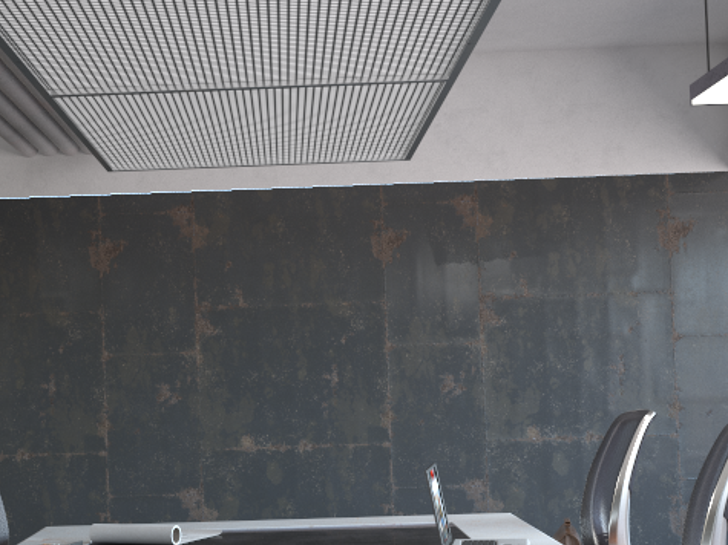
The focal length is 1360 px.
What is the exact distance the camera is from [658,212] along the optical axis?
8.80m

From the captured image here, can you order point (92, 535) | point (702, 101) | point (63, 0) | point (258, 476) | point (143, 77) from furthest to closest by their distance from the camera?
point (258, 476), point (702, 101), point (92, 535), point (143, 77), point (63, 0)

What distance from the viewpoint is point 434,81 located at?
4572 millimetres

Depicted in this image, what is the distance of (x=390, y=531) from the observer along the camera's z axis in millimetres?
5017

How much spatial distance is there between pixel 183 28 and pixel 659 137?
219 inches

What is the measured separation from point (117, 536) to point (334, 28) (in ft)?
6.71

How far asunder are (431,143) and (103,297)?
2.31m

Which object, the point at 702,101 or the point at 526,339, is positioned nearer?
the point at 702,101

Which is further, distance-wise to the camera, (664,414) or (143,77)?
(664,414)

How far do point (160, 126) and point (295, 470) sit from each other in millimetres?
3806

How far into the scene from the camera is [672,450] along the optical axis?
28.5ft

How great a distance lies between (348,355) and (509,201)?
141cm

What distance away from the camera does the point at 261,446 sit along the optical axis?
8538mm

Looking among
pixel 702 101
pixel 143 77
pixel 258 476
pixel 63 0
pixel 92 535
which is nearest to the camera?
pixel 63 0

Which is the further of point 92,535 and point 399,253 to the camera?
point 399,253

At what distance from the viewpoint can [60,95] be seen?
4.48 metres

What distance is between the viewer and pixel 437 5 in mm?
3710

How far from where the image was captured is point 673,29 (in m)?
8.48

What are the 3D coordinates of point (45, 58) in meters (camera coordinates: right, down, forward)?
(-0.96, -0.64, 4.05)

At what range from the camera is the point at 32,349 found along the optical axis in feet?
27.9

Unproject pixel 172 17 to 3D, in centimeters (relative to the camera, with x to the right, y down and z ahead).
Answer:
(-52, -69, 368)

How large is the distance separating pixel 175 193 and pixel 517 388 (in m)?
2.49

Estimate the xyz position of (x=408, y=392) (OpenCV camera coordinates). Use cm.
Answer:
(28, 76, 862)
